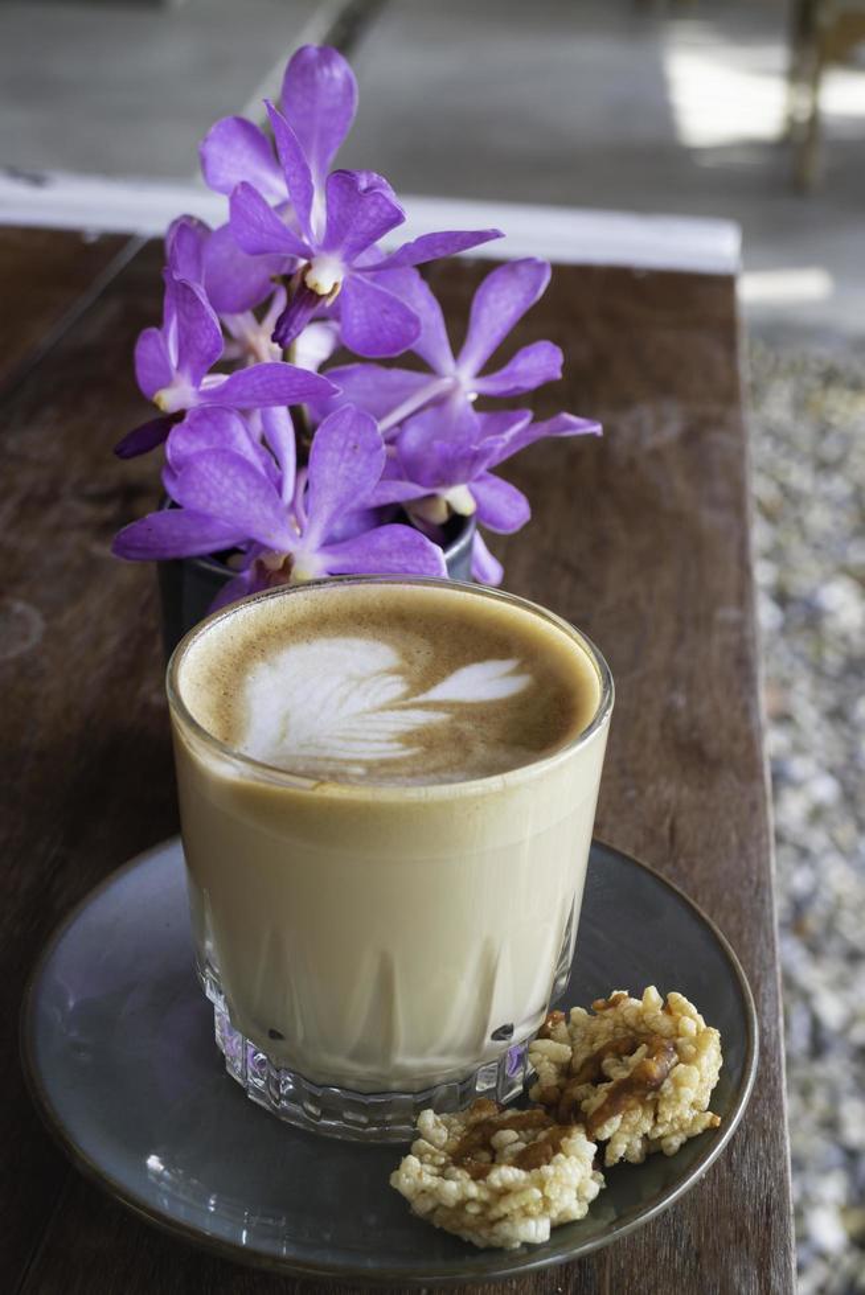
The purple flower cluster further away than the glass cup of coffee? yes
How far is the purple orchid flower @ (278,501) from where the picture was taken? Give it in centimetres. Around 52.4 centimeters.
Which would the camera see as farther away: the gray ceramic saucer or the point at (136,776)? That would be the point at (136,776).
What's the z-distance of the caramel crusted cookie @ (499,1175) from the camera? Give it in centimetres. Estimated at 43.6 centimeters.
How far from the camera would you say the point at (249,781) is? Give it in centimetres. It's roughly 44.1 centimeters from the lens.
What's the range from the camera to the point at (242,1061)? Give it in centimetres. It's about 48.4 centimeters away.
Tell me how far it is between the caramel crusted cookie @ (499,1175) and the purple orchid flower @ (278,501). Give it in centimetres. 16.7 centimeters
